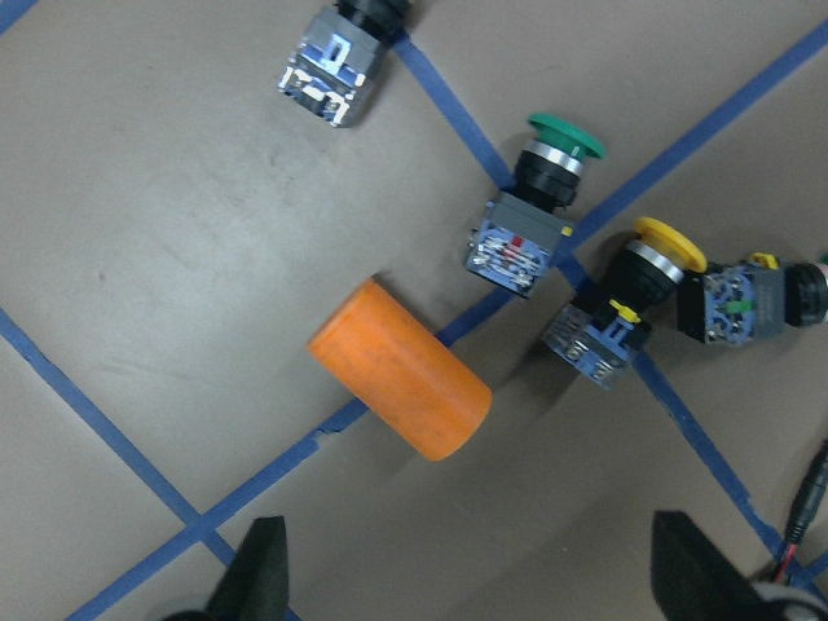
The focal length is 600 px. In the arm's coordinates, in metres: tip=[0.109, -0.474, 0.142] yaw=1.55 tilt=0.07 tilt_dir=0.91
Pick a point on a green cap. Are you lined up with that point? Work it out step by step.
Green cap: pixel (556, 132)
Where the gripper would land: (433, 405)
Error right in the picture ≈ 0.057 m
Error up in the picture ≈ 0.117 m
Picture right, in the arm's axes = (cos(yaw), sin(yaw)) = (cos(1.55), sin(1.55)) = (0.021, 1.000)
Picture up, in the arm's axes = (-sin(yaw), cos(yaw)) = (-1.000, 0.021)
Move = error right · picture right + error up · picture up = 0.057 · (0.021, 1.000) + 0.117 · (-1.000, 0.021) = (-0.116, 0.059) m
New position = tip + move = (0.109, -0.474) + (-0.116, 0.059) = (-0.007, -0.415) m
Length of the move = √((-0.116)² + 0.059²) = 0.130 m
Lined up (within 0.02 m)? 0.130 ≥ 0.02, so no
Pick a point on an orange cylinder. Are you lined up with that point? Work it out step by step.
Orange cylinder: pixel (378, 349)
Where the gripper would land: (433, 405)
Error right in the picture ≈ -0.024 m
Error up in the picture ≈ 0.026 m
Picture right, in the arm's axes = (cos(yaw), sin(yaw)) = (cos(1.55), sin(1.55)) = (0.021, 1.000)
Picture up, in the arm's axes = (-sin(yaw), cos(yaw)) = (-1.000, 0.021)
Move = error right · picture right + error up · picture up = -0.024 · (0.021, 1.000) + 0.026 · (-1.000, 0.021) = (-0.027, -0.023) m
New position = tip + move = (0.109, -0.474) + (-0.027, -0.023) = (0.082, -0.497) m
Length of the move = √((-0.027)² + (-0.023)²) = 0.035 m
Lined up (within 0.02 m)? 0.035 ≥ 0.02, so no
